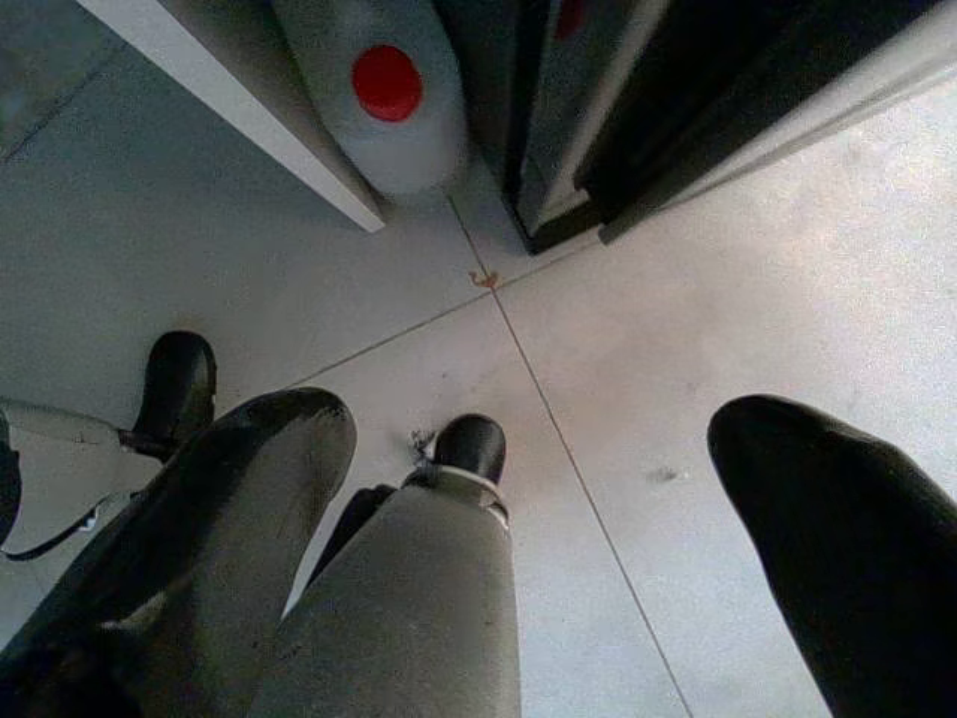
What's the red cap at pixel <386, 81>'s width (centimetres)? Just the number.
4.7
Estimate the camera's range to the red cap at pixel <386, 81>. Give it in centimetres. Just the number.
38.9
